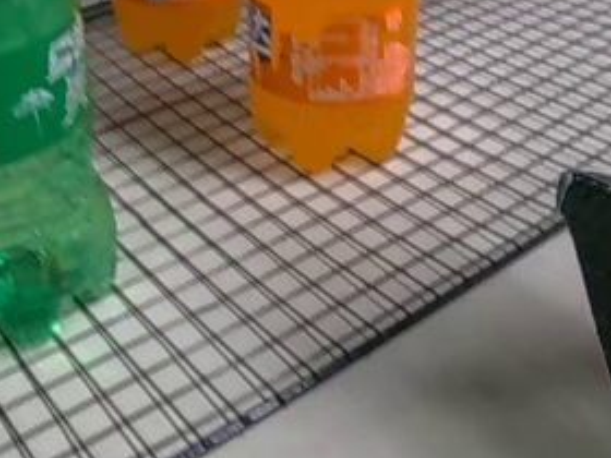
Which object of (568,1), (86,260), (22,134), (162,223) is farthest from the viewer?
(568,1)

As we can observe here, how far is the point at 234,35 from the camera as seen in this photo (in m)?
0.404

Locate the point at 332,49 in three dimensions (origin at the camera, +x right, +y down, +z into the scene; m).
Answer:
(0.009, -0.061, 0.289)

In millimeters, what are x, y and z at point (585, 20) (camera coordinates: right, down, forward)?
(135, -102, 426)

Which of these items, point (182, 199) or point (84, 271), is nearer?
point (84, 271)

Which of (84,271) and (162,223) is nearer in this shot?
(84,271)

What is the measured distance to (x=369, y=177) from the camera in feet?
1.060

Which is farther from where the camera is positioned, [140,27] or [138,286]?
[140,27]

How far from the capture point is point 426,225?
11.79 inches

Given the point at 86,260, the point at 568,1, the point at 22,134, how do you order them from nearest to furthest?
the point at 22,134, the point at 86,260, the point at 568,1

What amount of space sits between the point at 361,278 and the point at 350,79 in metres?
0.069

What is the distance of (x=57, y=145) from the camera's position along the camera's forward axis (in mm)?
218

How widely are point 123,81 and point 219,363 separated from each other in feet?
0.576

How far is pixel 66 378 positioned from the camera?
9.51 inches

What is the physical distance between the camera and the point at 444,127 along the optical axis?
1.149 feet

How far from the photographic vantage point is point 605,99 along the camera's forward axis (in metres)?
0.368

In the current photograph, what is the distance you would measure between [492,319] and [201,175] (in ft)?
0.388

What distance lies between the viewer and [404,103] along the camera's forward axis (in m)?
0.314

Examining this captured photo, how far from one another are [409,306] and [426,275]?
1.6 cm

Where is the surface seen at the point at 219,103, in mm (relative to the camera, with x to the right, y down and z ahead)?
(-37, -54, 364)

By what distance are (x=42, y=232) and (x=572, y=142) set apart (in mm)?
209

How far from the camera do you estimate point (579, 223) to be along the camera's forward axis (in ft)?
0.346

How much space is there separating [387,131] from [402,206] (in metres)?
0.029
